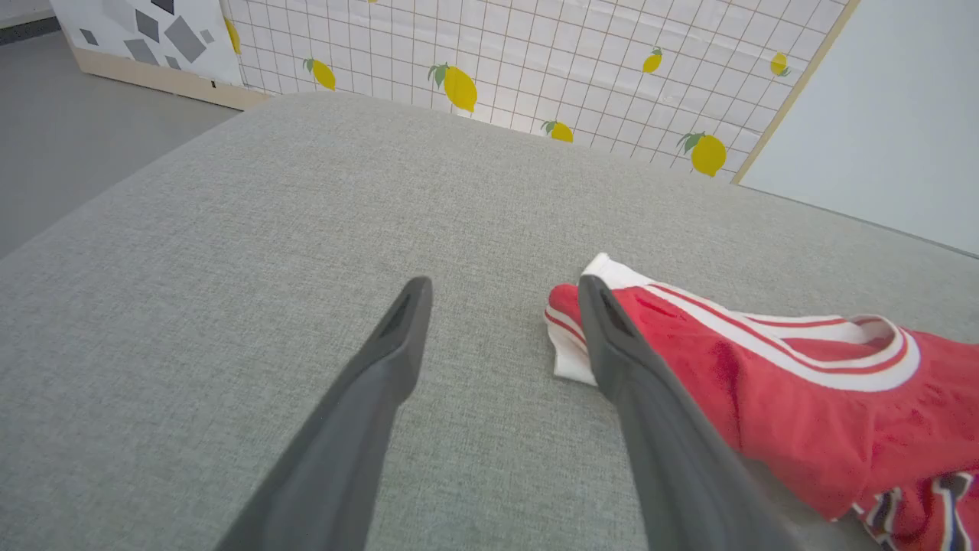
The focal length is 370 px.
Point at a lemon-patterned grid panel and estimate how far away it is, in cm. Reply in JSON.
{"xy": [535, 61], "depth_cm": 78.6}
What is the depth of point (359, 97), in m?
0.408
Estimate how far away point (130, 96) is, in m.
0.987
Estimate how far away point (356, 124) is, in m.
0.339
